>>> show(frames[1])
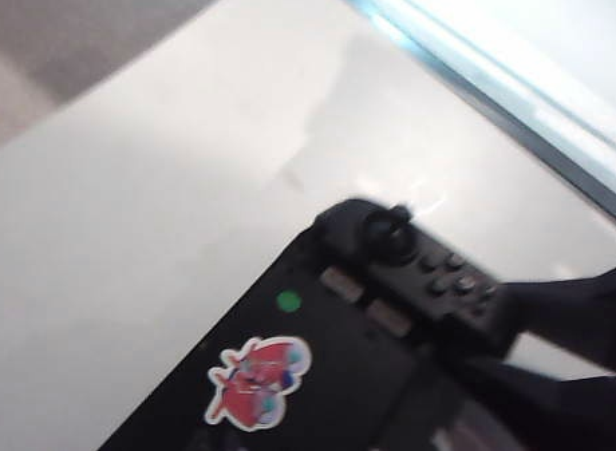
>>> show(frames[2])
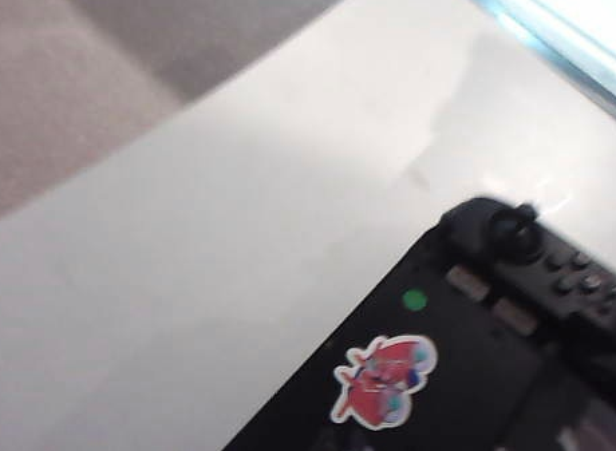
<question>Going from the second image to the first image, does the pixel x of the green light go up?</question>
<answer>no</answer>
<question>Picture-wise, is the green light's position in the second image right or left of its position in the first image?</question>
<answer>right</answer>
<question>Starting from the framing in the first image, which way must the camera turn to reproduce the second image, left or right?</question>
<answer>left</answer>
